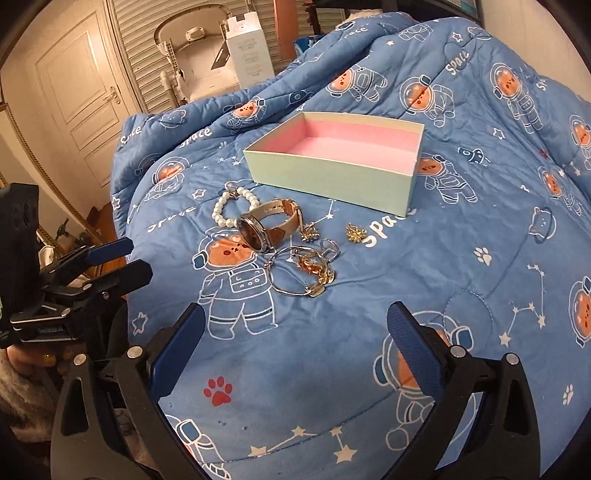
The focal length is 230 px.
the spot at (x=236, y=287) depth: 19 centimetres
the spot at (x=402, y=165) depth: 27 centimetres
the spot at (x=443, y=72) depth: 25 centimetres
the spot at (x=159, y=197) depth: 31 centimetres
the spot at (x=351, y=282) depth: 17 centimetres
the spot at (x=451, y=183) depth: 23 centimetres
